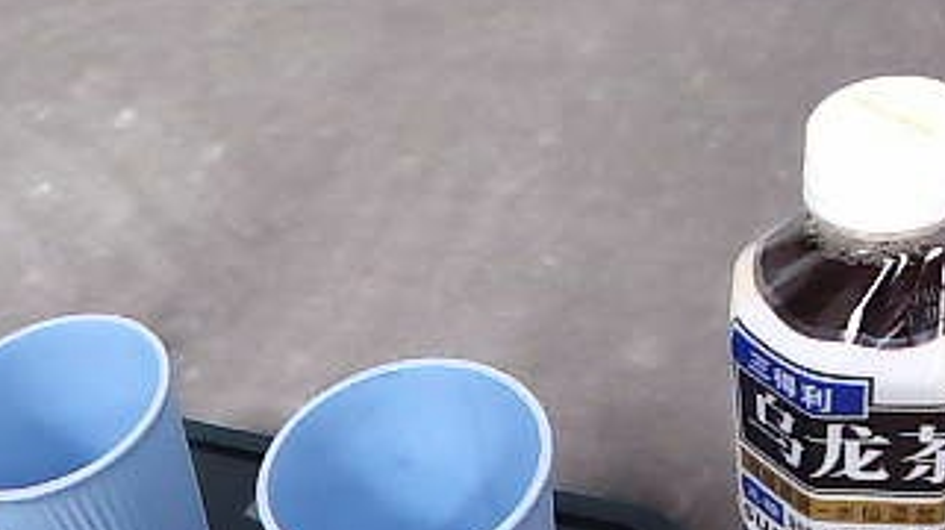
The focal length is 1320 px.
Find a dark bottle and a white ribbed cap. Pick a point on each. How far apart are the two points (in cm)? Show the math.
Dark bottle: at (887, 307), depth ~ 26.4 cm
White ribbed cap: at (893, 136), depth ~ 25.5 cm
Offset in the image plane ~ 3.2 cm
Depth offset = 26.4 - 25.5 = 0.9 cm
Straight-line distance = sqrt(offset in the image plane**2 + depth offset**2) = sqrt(3.2**2 + 0.9**2) = 3.3 cm
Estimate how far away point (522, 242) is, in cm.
58.4
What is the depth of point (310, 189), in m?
0.655
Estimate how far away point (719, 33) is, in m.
0.647
